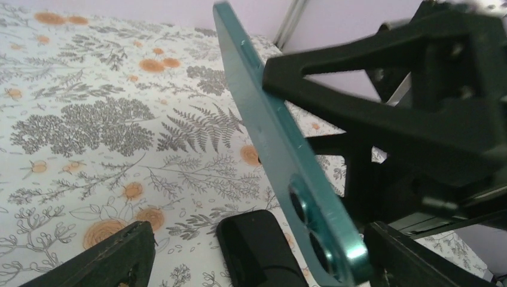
Sideways adjustment for the black phone case located at (x=261, y=213)? In millimeters, please. Roughly is fine. Digits only. Count left as positive.
-4

Compute the distance along the gripper's forward axis from the finger tips to the black phone case located at (x=261, y=213). In millimeters, please. Roughly is fine. Digits only.
175

